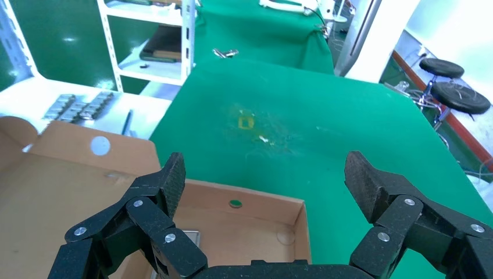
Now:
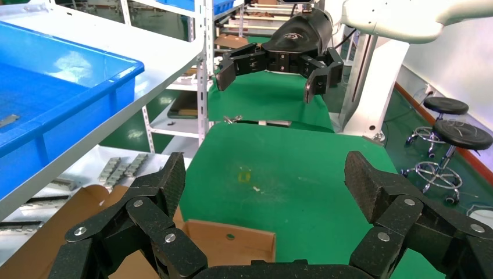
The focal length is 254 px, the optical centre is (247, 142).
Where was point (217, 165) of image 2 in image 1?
[208, 107]
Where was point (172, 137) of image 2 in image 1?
[148, 82]
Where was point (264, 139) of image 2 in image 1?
[267, 79]
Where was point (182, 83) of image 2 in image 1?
[158, 15]
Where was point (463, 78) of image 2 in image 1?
[461, 40]
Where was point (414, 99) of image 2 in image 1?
[405, 61]
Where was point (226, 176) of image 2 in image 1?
[222, 121]
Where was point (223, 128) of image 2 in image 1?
[214, 63]
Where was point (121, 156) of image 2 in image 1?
[76, 93]
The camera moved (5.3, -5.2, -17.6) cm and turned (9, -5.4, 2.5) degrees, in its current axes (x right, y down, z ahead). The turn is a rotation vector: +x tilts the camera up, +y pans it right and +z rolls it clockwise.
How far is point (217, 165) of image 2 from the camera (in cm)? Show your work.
In image 1: (208, 107)
Lens distortion: small
Corrected for the turn = (208, 107) rotated by (-9, 5.4, -2.5) degrees = (232, 148)
Disparity in y = 148 - 165 = -17 px
Pixels from centre = 148 - 142 = 6 px
Depth = (focal length * move down - pixels from centre * move ahead) / disparity = (254 * (-5.2) - 6 * (-17.6)) / (-17) = (-1320.8 - (-105.6)) / (-17) = -1215.2 / (-17) = 71.5 cm
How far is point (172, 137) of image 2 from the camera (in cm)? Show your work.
In image 1: (148, 82)
Lens distortion: small
Corrected for the turn = (148, 82) rotated by (-9, 5.4, -2.5) degrees = (175, 128)
Disparity in y = 128 - 137 = -9 px, too small to triangulate
Estimated depth: about 208.6 cm
